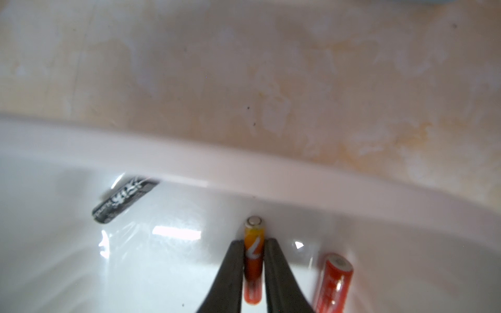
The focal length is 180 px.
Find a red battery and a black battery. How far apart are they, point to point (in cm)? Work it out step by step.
Red battery: at (335, 282), depth ≈ 8.7 cm
Black battery: at (123, 200), depth ≈ 8.5 cm
Gap across the image ≈ 11.1 cm
Depth gap = 8.7 − 8.5 = 0.2 cm
Distance = √(gap across the image² + depth gap²) = √(11.1² + 0.2²) = 11.1 cm
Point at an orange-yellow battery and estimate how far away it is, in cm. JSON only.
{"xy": [253, 260], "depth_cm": 8.5}
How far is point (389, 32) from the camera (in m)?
0.081
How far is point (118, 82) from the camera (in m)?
0.085
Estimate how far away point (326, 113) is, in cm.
8.7
